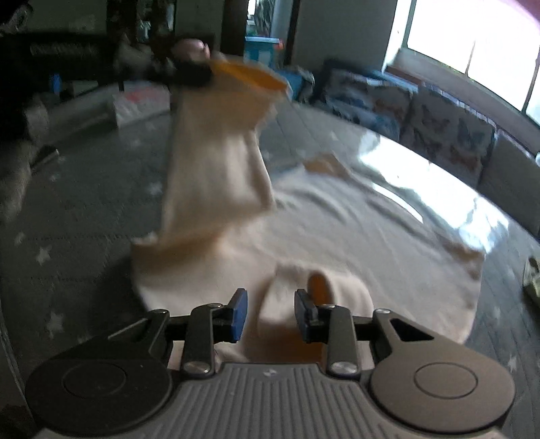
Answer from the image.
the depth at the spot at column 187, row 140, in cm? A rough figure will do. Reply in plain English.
From the viewpoint of this photo, the spot at column 187, row 140 is 16 cm away.
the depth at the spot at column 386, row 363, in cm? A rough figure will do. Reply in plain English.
From the viewpoint of this photo, the spot at column 386, row 363 is 5 cm away.
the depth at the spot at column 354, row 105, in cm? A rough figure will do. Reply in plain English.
From the viewpoint of this photo, the spot at column 354, row 105 is 145 cm away.
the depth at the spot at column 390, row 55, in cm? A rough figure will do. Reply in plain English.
From the viewpoint of this photo, the spot at column 390, row 55 is 153 cm away.
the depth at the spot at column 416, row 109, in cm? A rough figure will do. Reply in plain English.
From the viewpoint of this photo, the spot at column 416, row 109 is 133 cm away.
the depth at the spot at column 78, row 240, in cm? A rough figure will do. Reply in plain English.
From the viewpoint of this photo, the spot at column 78, row 240 is 21 cm away.
